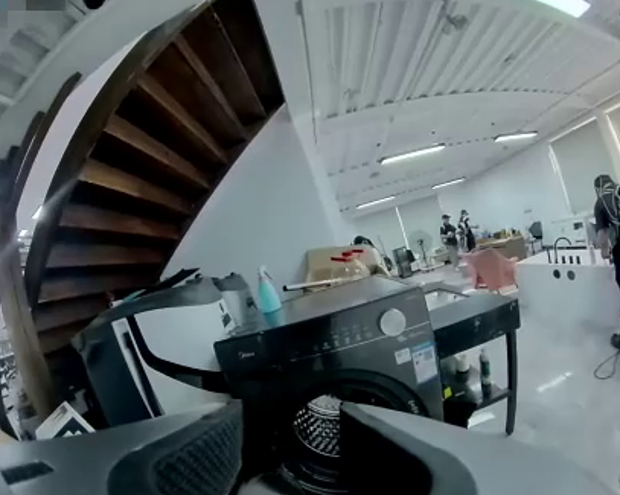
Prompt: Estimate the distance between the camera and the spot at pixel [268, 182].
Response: 2.07 m.

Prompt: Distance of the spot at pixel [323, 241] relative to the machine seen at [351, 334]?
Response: 1.56 m.

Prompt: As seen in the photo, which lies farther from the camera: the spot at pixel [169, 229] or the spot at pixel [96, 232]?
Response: The spot at pixel [169, 229].

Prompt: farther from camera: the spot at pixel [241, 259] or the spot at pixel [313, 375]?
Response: The spot at pixel [241, 259].

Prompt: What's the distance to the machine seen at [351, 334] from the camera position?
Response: 0.54 m.

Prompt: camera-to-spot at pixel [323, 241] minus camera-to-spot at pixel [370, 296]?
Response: 1.47 m.

